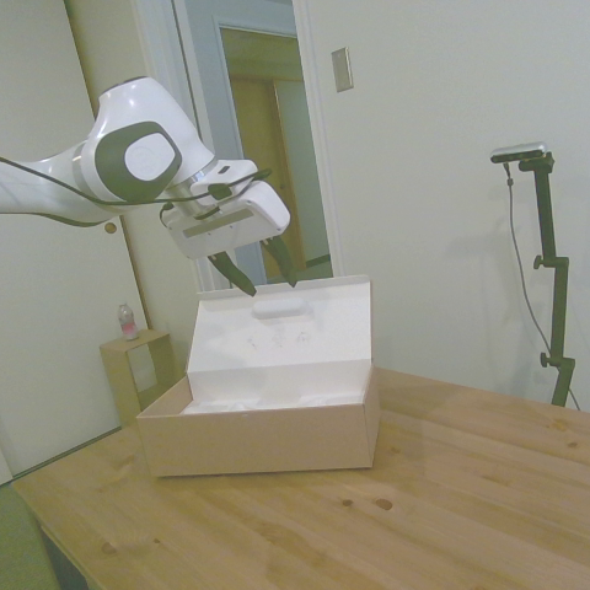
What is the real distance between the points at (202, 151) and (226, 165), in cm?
3.6
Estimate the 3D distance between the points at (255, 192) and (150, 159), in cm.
13.4
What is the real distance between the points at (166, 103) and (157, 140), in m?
0.07
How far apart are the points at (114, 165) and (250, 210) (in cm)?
18.1
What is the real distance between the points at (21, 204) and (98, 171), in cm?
11.3
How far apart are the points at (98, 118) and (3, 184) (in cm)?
12.9
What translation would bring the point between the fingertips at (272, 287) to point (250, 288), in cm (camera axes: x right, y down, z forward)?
-3.9, 0.2, 1.2
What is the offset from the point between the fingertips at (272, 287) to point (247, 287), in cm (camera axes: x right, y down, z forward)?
-4.2, 0.0, 0.8
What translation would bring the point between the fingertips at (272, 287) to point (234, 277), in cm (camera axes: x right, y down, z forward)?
-6.0, -1.6, -0.7
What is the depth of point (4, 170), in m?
0.55
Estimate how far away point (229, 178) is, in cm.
63.9
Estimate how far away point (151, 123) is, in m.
0.58
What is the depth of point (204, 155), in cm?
65.5
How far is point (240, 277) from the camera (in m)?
0.79
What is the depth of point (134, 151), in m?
0.56
